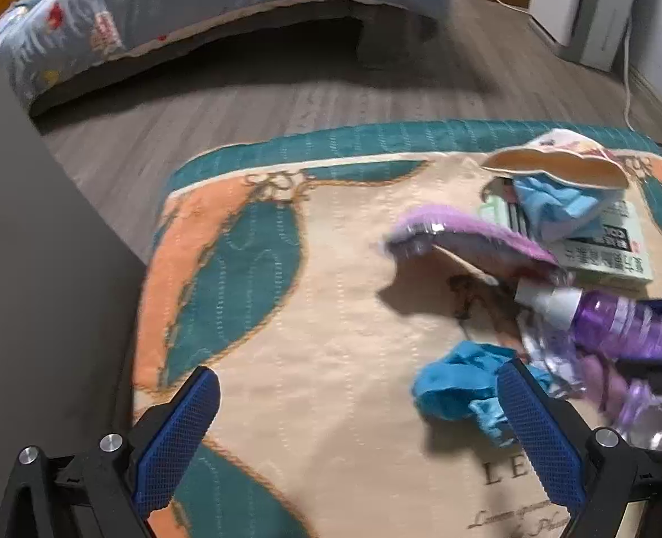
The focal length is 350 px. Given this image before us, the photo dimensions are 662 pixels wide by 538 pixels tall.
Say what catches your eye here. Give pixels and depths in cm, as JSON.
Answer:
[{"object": "purple pouch", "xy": [473, 242], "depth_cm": 17.2}, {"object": "blue mask", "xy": [557, 203], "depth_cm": 16.2}, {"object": "rug", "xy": [303, 326], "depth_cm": 19.9}, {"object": "box", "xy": [608, 254], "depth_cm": 17.6}, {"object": "blue wad", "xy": [463, 391], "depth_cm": 13.6}]

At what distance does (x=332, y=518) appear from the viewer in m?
0.142

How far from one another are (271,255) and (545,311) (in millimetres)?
169

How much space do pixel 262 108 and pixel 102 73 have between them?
0.668m

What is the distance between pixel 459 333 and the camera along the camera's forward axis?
0.187m

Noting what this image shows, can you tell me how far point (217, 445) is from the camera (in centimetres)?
16.5

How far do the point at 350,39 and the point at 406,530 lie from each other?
1.104 m

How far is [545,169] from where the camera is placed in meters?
0.176

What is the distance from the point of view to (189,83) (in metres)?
0.850

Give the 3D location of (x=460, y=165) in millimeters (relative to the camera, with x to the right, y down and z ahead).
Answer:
(96, -79, 241)

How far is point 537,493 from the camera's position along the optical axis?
0.132 metres

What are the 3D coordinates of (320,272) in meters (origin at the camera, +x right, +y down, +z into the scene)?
(-0.006, 0.002, 0.215)

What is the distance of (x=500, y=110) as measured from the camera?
65.1 cm

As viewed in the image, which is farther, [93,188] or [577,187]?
[93,188]

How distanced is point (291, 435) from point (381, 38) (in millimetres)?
874

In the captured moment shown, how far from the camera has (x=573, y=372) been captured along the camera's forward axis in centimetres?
15.7

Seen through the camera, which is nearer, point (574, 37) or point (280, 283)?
point (280, 283)

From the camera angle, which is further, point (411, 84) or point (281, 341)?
point (411, 84)
